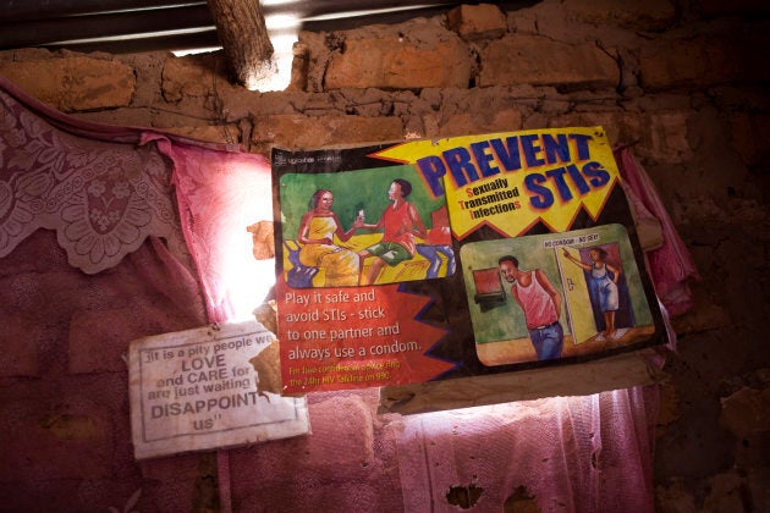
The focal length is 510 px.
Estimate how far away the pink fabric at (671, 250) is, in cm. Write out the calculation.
Endpoints: (628, 147), (679, 316)
True size ≈ 41.6 cm
Size in the image = √((679 - 628)² + (316 - 147)²) = 177 px
Distance = focal length · true size / size in the image = 510 · 41.6 / 177 = 119.9 cm
